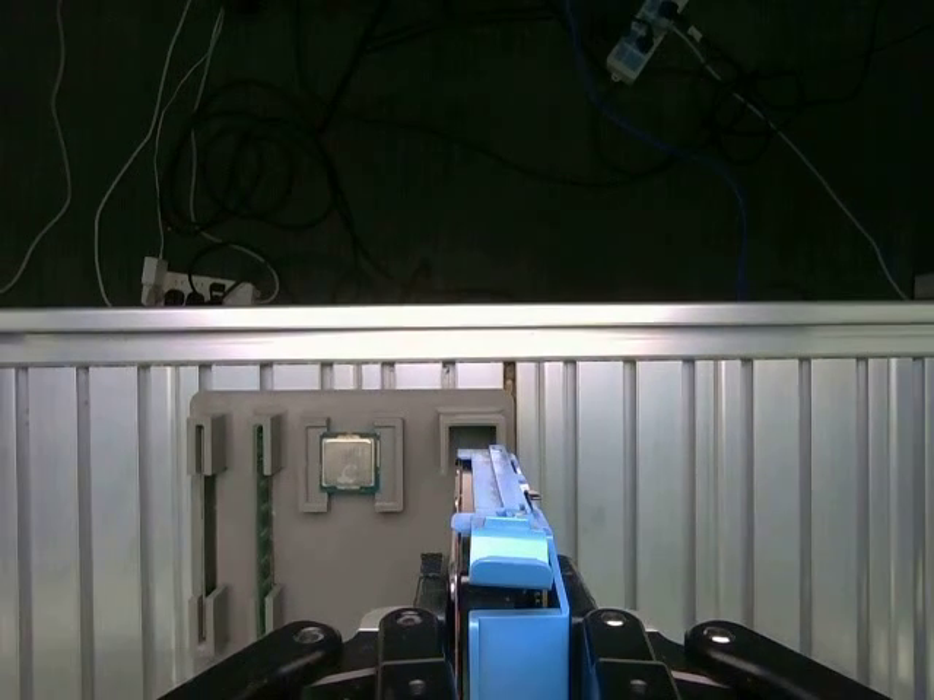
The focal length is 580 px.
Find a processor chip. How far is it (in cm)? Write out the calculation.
Pixel: (348, 455)
Edge pixels: (349, 433), (349, 490)
Apparent span = 490 - 433 = 57 px
Real span ~ 3.5 cm
Depth = focal length * real span / apparent span = 580 * 3.5 / 57 = 35.6 cm
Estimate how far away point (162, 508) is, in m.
0.37
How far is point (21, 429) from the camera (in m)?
0.37
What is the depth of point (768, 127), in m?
1.23
